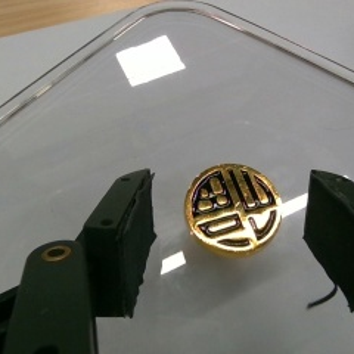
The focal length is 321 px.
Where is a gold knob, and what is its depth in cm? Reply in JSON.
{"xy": [232, 207], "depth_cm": 10.3}
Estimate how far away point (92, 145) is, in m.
0.16
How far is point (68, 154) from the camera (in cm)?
15.8
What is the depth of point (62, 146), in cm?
16.0
